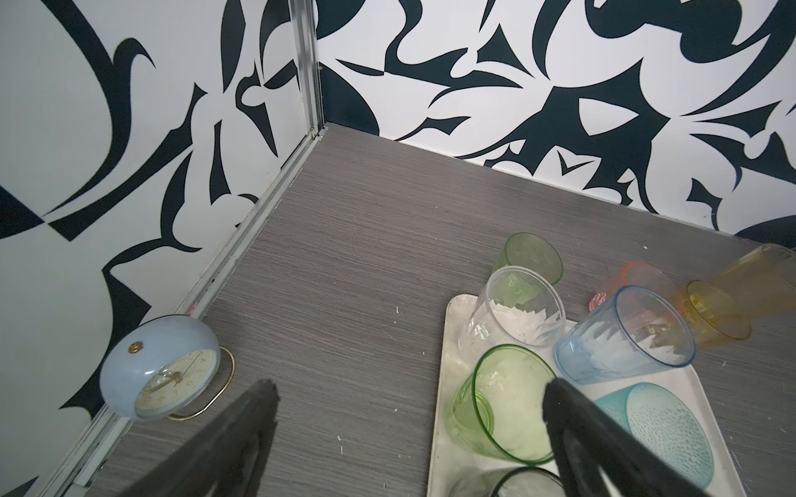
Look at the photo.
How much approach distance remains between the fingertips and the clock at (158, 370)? 10.8cm.
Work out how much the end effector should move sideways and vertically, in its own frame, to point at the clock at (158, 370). Left 21.9cm, down 12.0cm.
